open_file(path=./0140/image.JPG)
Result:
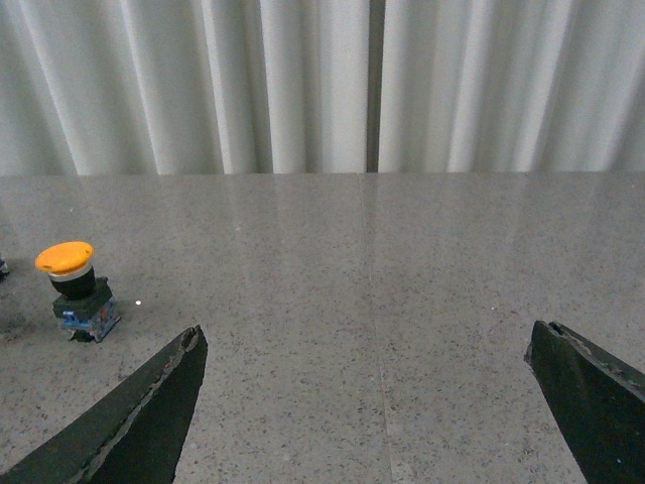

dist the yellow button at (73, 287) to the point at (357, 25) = 0.49m
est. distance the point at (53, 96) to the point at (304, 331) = 0.60m
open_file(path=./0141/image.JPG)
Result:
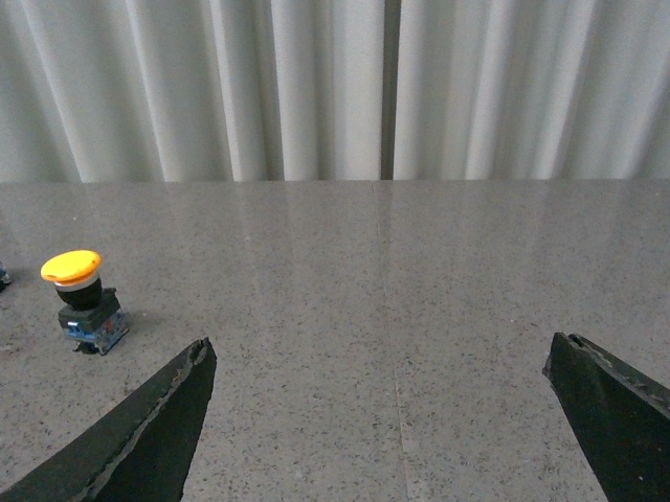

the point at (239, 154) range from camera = 0.67m
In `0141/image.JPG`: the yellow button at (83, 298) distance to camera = 0.31m
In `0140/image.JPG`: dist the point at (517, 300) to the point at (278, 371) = 0.23m
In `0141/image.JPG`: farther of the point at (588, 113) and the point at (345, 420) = the point at (588, 113)
